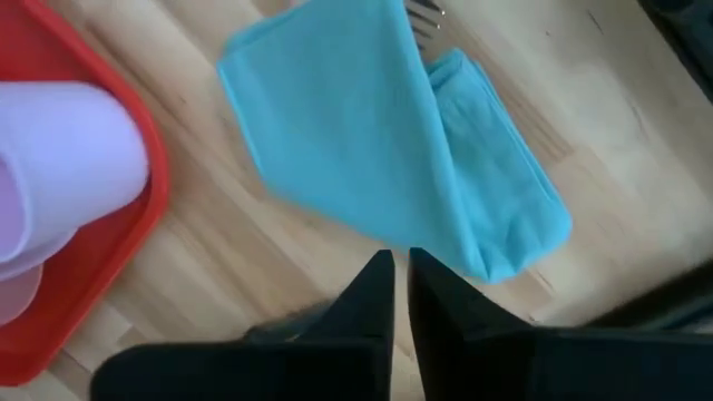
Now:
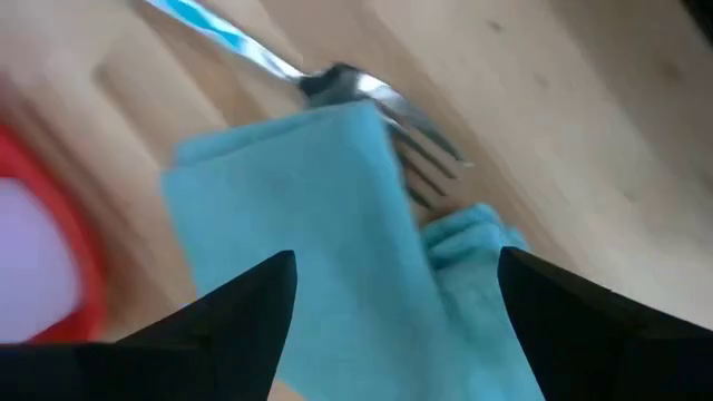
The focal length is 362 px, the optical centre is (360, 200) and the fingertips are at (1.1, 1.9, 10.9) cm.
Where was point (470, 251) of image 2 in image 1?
[449, 76]
